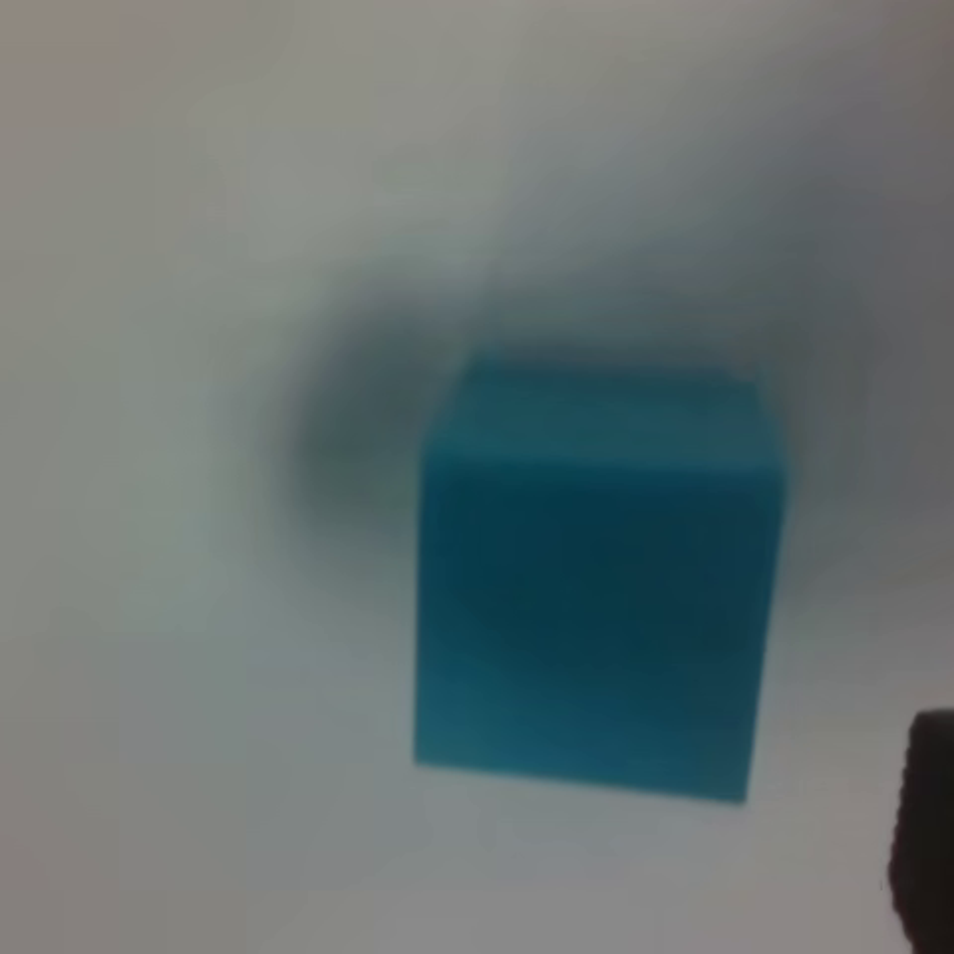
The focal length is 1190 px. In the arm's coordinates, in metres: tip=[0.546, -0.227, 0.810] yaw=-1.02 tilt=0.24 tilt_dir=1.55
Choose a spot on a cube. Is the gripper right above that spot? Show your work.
Cube: at (595, 577)
Where the gripper would land: (446, 693)
Gap right in the picture ~ 0.017 m
Gap up in the picture ~ 0.016 m
Picture right, in the arm's axes = (cos(yaw), sin(yaw)) = (cos(-1.02), sin(-1.02)) = (0.523, -0.852)
Picture up, in the arm's axes = (-sin(yaw), cos(yaw)) = (0.852, 0.523)
Move = gap right * picture right + gap up * picture up = 0.017 * (0.523, -0.852) + 0.016 * (0.852, 0.523) = (0.023, -0.006) m
Goal = tip + move = (0.546, -0.227) + (0.023, -0.006) = (0.569, -0.233) m
Length of the move = sqrt(0.023**2 + (-0.006)**2) = 0.024 m
Lined up (within 0.02 m)? 0.024 >= 0.02, so no
